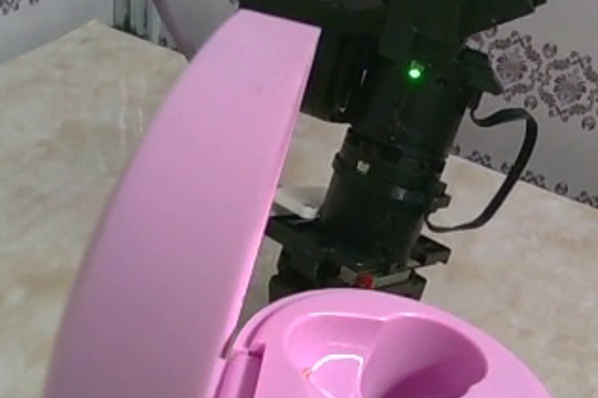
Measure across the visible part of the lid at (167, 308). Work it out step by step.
Real size ≈ 1.1 cm
Edges: (77, 282), (231, 328)
Size in pixels = sqrt((231 - 77)^2 + (328 - 282)^2) = 161 px
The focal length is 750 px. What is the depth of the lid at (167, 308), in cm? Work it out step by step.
Distance = focal length * real size / size in pixels = 750 * 1.1 / 161 = 5.1 cm
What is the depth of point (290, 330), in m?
0.090
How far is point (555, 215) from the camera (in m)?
0.664
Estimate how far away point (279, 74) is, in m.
0.067
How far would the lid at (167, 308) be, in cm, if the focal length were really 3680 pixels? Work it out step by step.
Distance = focal length * real size / size in pixels = 3680 * 1.1 / 161 = 25.1 cm
